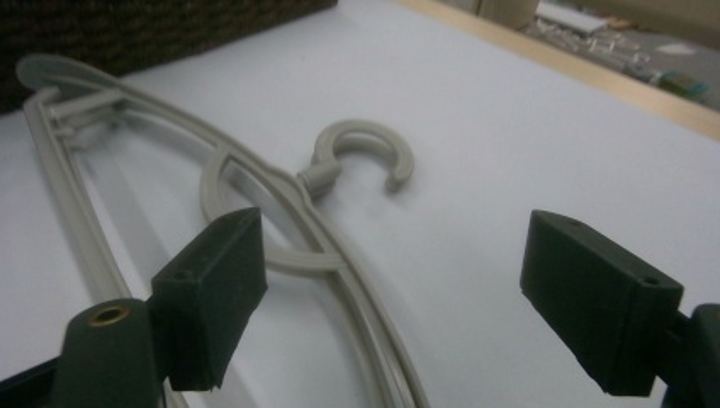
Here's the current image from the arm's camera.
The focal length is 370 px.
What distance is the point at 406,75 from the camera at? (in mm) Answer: Roughly 343 millimetres.
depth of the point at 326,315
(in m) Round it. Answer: The camera is 0.19 metres from the point at 326,315.
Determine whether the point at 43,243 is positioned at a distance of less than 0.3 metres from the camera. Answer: yes
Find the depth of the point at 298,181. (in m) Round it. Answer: 0.22 metres or so.
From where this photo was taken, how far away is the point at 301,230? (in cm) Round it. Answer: Looks like 21 centimetres.
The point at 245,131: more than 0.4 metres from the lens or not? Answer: no
